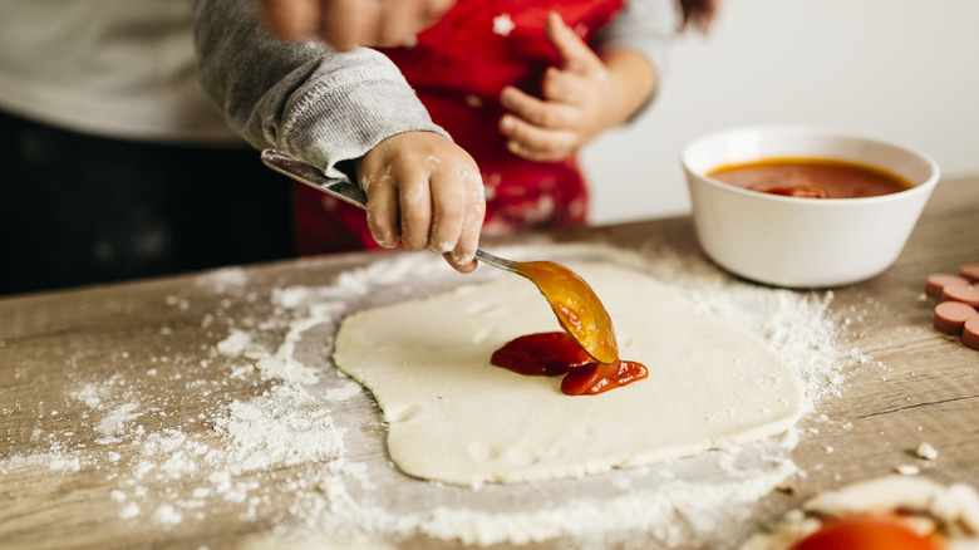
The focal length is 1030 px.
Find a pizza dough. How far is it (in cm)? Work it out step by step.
Location: (534, 411)
Edges: (338, 366), (801, 392)
Span in pixels = √((801 − 338)² + (392 − 366)²) = 464 px
Real span ≈ 22.8 cm
Depth = focal length × real span ÷ span in pixels = 1030 × 22.8 ÷ 464 = 50.6 cm
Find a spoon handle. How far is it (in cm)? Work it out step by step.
Location: (345, 192)
Edges: (262, 152), (516, 270)
Span in pixels = √((516 − 262)² + (270 − 152)²) = 280 px
Real span ≈ 13.5 cm
Depth = focal length × real span ÷ span in pixels = 1030 × 13.5 ÷ 280 = 49.7 cm
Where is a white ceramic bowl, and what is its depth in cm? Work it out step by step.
Location: (802, 221)
Edges: (692, 201), (920, 211)
Span in pixels = √((920 − 692)² + (211 − 201)²) = 228 px
Real span ≈ 13.0 cm
Depth = focal length × real span ÷ span in pixels = 1030 × 13.0 ÷ 228 = 58.7 cm
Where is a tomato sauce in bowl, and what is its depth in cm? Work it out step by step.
Location: (810, 178)
Edges: (707, 173), (913, 186)
Span in pixels = √((913 − 707)² + (186 − 173)²) = 206 px
Real span ≈ 12.3 cm
Depth = focal length × real span ÷ span in pixels = 1030 × 12.3 ÷ 206 = 61.5 cm
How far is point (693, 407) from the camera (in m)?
0.49
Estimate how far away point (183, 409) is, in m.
0.51
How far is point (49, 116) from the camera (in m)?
0.74
